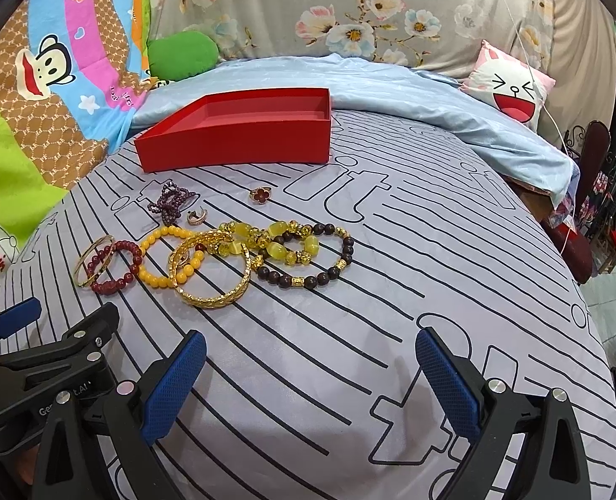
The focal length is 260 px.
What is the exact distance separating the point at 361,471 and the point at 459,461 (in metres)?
0.05

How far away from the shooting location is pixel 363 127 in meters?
0.38

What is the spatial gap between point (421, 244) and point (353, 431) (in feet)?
0.47

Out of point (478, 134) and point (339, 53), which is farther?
point (339, 53)

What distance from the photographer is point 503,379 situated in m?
0.11

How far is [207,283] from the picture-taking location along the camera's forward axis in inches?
6.48

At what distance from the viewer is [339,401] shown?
0.361ft

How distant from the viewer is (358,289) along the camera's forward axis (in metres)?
0.16

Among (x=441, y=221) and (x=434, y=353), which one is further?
(x=441, y=221)

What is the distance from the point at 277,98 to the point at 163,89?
21.84 inches

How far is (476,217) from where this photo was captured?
0.708 ft

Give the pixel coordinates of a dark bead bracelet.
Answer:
(309, 282)

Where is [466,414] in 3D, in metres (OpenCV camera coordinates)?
(0.049, 0.050, 0.057)

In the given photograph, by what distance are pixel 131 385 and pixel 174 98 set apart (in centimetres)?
62.5

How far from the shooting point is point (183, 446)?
0.09 metres

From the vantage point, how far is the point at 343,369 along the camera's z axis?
12.3cm

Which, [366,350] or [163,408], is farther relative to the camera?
[366,350]

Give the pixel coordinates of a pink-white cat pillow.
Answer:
(511, 86)

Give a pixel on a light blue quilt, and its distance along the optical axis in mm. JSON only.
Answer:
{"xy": [394, 92], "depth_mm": 518}

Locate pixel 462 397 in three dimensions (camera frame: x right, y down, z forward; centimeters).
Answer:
(5.0, 4.7, 6.3)
